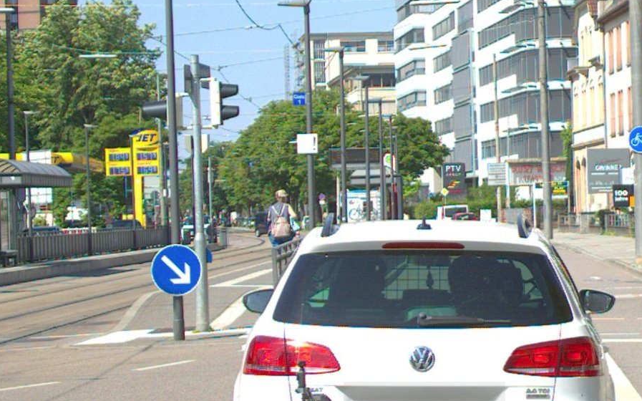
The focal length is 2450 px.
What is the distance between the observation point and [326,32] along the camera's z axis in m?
39.5

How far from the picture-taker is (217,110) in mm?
31186

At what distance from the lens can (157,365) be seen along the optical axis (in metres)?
24.2

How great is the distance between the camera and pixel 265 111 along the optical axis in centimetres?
3155
